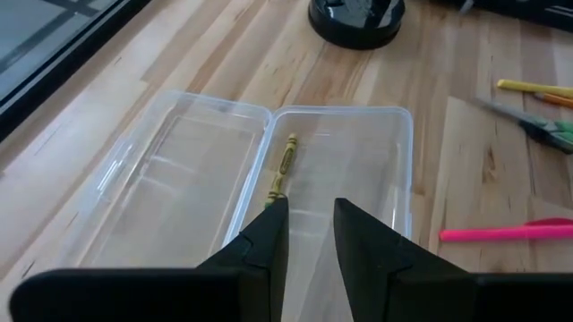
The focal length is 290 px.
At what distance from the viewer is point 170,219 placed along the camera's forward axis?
25.2 cm

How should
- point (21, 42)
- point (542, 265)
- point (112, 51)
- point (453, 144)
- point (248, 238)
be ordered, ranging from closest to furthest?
point (248, 238), point (542, 265), point (453, 144), point (112, 51), point (21, 42)

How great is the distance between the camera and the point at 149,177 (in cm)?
26.9

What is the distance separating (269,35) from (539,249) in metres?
0.369

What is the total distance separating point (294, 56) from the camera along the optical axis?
0.358 meters

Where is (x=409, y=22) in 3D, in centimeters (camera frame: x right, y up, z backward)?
(17.2, 19.9, -40.7)

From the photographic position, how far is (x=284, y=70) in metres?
0.346

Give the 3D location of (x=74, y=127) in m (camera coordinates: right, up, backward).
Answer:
(-0.215, 0.036, -0.289)

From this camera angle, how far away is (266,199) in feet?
0.872

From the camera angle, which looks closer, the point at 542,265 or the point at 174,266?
the point at 174,266

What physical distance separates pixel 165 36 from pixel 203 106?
12.6cm

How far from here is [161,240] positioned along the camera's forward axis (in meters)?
0.243

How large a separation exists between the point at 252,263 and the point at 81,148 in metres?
0.293

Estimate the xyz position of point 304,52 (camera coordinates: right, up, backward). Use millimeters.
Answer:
(21, 140, -363)

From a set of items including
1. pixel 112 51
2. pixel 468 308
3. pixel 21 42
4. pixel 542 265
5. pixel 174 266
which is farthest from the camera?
pixel 21 42

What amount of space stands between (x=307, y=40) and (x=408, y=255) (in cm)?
35.8

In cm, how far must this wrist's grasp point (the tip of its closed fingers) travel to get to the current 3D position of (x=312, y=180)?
17.0

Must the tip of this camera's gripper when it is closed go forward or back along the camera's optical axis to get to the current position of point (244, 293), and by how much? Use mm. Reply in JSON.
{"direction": "back", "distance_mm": 69}

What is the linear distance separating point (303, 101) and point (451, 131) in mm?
168

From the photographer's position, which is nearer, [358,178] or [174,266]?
[174,266]

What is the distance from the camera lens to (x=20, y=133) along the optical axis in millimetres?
281

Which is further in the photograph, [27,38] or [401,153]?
[27,38]

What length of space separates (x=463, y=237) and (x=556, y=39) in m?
0.367

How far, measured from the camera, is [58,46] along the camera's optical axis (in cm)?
31.4

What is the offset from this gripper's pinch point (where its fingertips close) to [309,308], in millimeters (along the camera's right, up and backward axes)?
(6, -93, -115)

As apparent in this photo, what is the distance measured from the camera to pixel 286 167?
28.1 centimetres

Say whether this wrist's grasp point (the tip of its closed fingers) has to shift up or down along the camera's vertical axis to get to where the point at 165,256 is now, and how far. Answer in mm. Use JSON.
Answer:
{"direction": "down", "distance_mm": 57}
